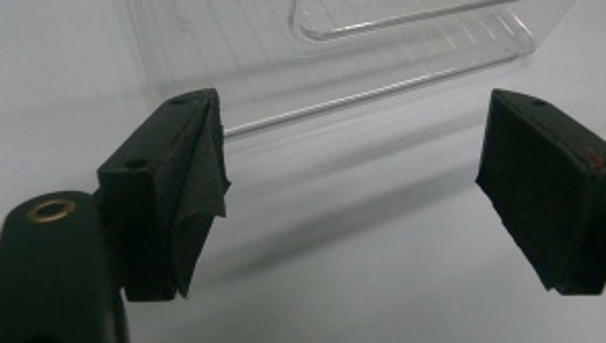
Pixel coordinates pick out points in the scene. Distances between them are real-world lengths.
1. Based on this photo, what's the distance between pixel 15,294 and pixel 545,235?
8.8 cm
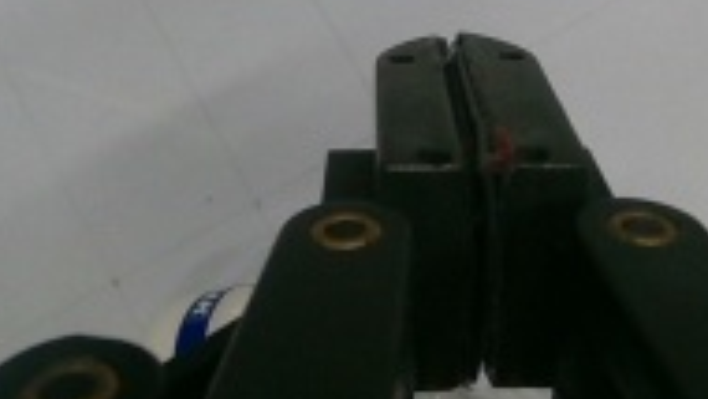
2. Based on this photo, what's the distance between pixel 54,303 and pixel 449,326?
9.4 cm
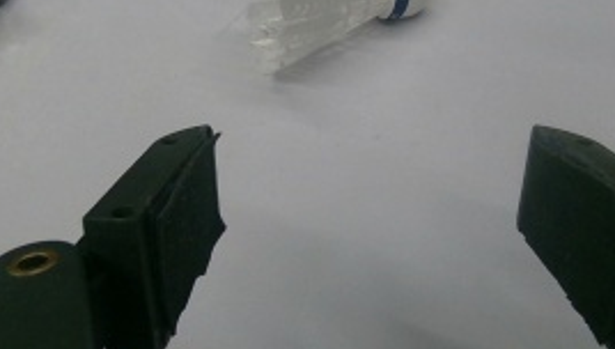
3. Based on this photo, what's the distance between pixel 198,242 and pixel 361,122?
10.4 cm
